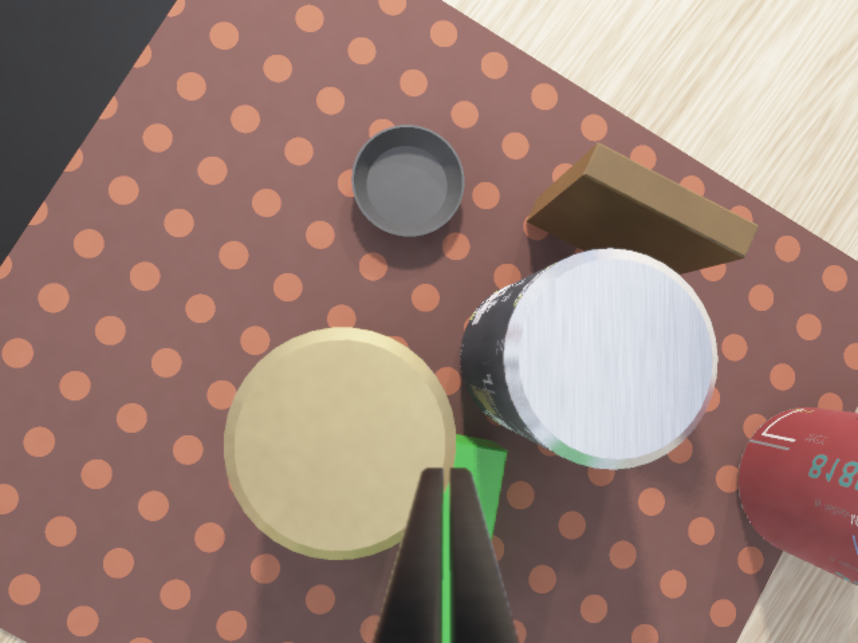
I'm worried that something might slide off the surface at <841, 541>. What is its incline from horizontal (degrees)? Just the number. 90
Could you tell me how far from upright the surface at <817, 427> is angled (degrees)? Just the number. 0
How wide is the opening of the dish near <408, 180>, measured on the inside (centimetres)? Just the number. 5.1
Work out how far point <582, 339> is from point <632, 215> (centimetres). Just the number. 6.9
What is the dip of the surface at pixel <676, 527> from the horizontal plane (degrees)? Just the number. 0
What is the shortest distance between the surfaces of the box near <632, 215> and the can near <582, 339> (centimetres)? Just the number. 2.2
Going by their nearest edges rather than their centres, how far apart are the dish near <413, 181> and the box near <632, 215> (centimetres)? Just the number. 3.5
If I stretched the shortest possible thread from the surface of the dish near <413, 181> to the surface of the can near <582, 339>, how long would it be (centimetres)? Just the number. 4.0
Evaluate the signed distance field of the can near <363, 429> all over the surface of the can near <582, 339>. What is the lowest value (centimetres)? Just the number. 2.0
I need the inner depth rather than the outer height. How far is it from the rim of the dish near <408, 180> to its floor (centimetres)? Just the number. 1.0
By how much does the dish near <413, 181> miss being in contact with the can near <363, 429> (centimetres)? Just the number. 5.0
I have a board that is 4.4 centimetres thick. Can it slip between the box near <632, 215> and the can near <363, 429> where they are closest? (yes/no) yes
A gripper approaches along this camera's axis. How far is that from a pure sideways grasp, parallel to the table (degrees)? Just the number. 84
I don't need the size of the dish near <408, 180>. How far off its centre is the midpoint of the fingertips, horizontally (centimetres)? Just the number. 10.4
